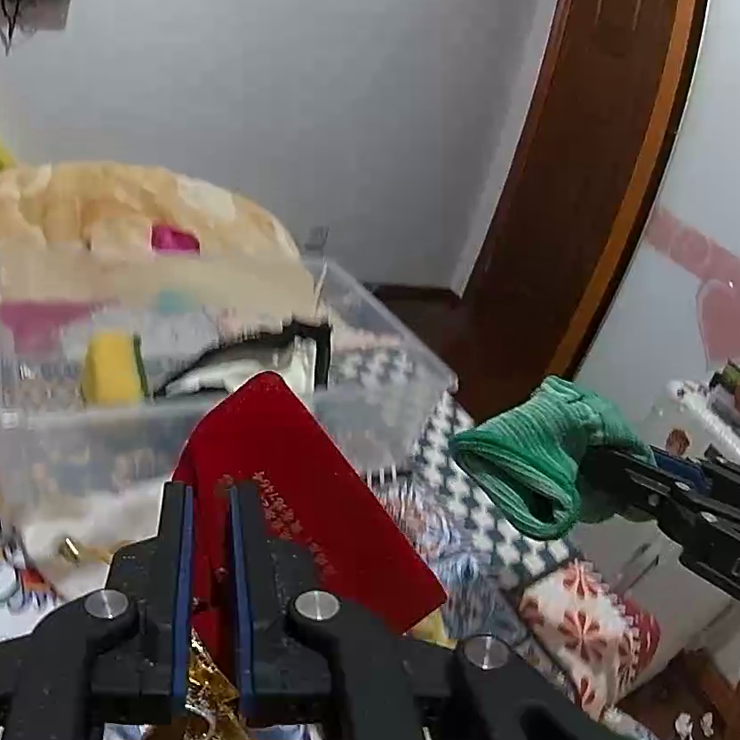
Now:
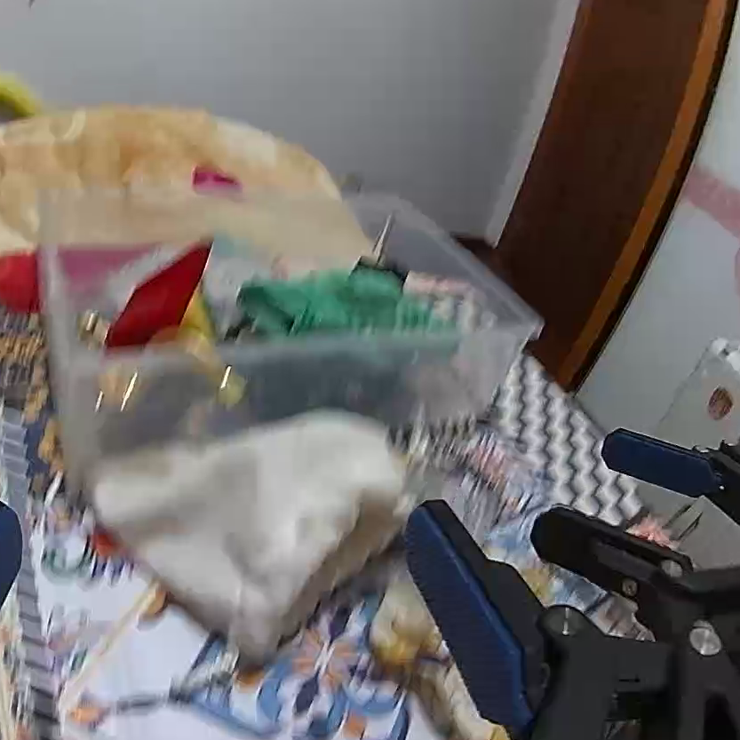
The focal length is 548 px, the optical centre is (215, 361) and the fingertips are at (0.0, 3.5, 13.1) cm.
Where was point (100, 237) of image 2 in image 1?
[56, 292]
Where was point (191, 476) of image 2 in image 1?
[108, 519]
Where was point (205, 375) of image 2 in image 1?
[127, 429]
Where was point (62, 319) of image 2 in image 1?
out of view
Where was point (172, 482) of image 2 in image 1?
[94, 525]
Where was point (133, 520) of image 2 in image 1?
[57, 556]
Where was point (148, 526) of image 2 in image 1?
[71, 562]
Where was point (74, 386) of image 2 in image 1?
[6, 438]
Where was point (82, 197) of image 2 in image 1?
[43, 251]
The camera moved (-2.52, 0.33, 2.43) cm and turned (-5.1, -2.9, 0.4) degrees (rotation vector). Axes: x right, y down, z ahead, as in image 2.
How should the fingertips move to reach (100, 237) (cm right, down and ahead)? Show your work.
In image 1: (56, 292)
Lens distortion: too large to triangulate
Depth: about 32.4 cm
Right of the camera: about -7.0 cm
Down from the camera: about -7.6 cm
From the fingertips = (right, down, depth) - fingertips = (-7.0, -7.6, 32.4) - (0.0, 3.5, 13.1) = (-7.0, -11.1, 19.3) cm
Is that point where the fingertips would close? no
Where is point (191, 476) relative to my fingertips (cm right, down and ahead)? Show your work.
In image 1: (108, 519)
Lens distortion: too large to triangulate
Depth: about 19.7 cm
Right of the camera = (x - centre x) * depth / focal length = (191 - 215) * 19.7 / 548 = -0.9 cm
Down from the camera = (y - centre y) * depth / focal length = (476 - 361) * 19.7 / 548 = 4.1 cm
From the fingertips = (right, down, depth) - fingertips = (-0.9, 4.1, 19.7) - (0.0, 3.5, 13.1) = (-0.9, 0.6, 6.6) cm
Is that point where the fingertips would close? no
